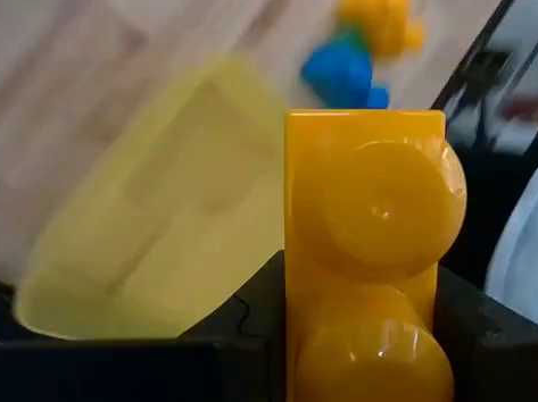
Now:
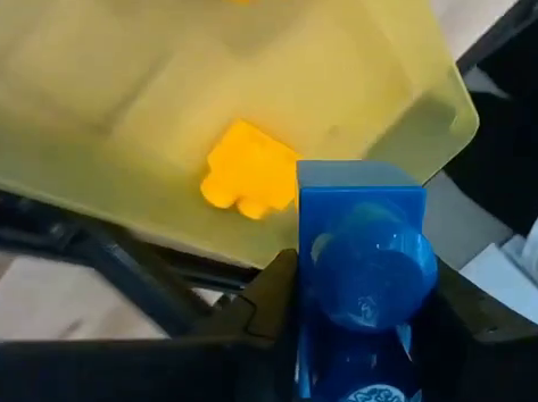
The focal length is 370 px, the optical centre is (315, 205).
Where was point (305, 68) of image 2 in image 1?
[266, 217]
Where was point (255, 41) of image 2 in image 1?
[228, 204]
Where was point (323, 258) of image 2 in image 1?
moved
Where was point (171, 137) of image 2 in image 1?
[166, 286]
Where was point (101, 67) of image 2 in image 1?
[117, 240]
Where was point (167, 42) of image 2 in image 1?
[166, 215]
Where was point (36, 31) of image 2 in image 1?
[74, 222]
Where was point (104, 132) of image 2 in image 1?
[113, 290]
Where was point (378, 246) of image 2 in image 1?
moved
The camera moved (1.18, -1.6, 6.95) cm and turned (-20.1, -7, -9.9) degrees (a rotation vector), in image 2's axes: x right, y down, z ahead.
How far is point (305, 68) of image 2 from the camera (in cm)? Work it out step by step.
In image 1: (266, 217)
Lens distortion: small
Corrected for the turn = (266, 217) rotated by (20.1, 7, 9.9) degrees = (321, 79)
Disparity in x = 321 - 305 = 16 px
Pixels from centre = 321 - 315 = 6 px
Depth = (focal length * move right - pixels from centre * move ahead) / disparity = (370 * 1.18 - 6 * 6.95) / 16 = (436.6 - 41.7) / 16 = 394.9 / 16 = 24.7 cm
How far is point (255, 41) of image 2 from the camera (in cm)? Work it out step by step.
In image 1: (228, 204)
Lens distortion: small
Corrected for the turn = (228, 204) rotated by (20.1, 7, 9.9) degrees = (284, 58)
Disparity in x = 284 - 255 = 29 px
Pixels from centre = 284 - 315 = -31 px
Depth = (focal length * move right - pixels from centre * move ahead) / disparity = (370 * 1.18 - (-31) * 6.95) / 29 = (436.6 - (-215.45)) / 29 = 652.05 / 29 = 22.5 cm
